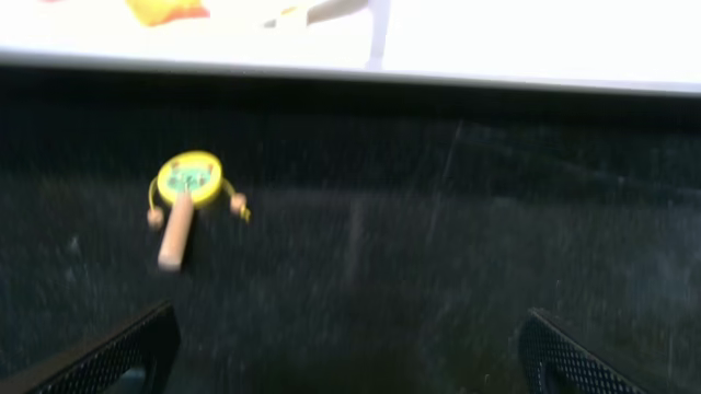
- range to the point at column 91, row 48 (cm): 25
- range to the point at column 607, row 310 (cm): 25
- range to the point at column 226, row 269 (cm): 25
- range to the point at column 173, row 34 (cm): 25
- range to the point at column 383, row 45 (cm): 25
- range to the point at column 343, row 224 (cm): 28
